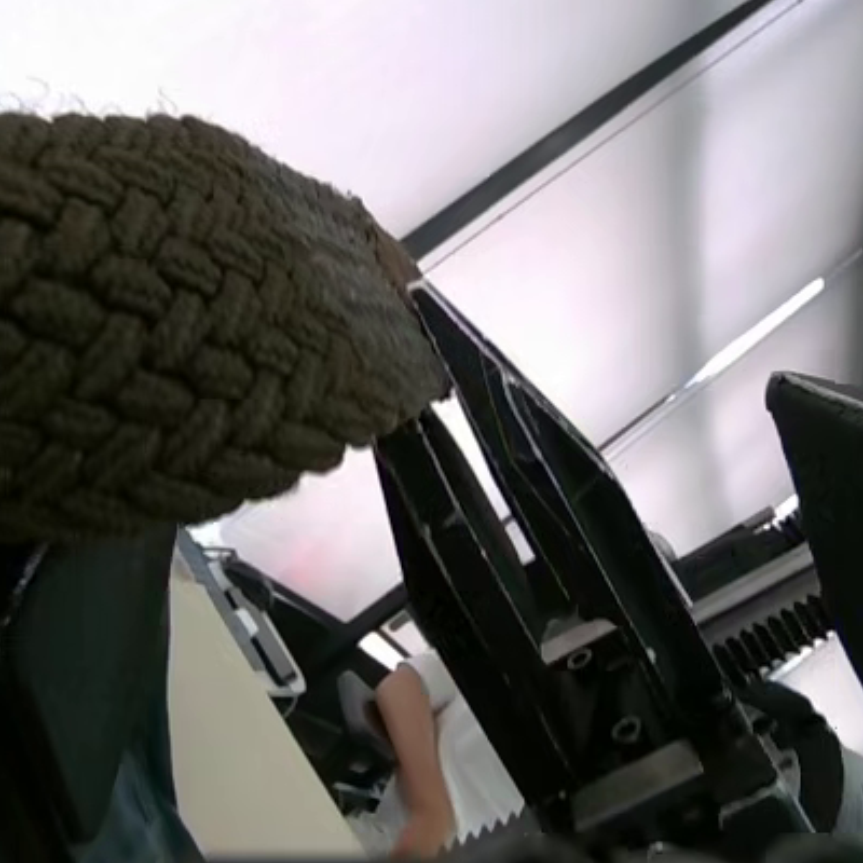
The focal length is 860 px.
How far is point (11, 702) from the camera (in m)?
0.06
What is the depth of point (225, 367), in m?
0.07
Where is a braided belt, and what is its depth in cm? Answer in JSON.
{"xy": [14, 329], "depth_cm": 6.1}
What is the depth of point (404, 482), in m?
0.13
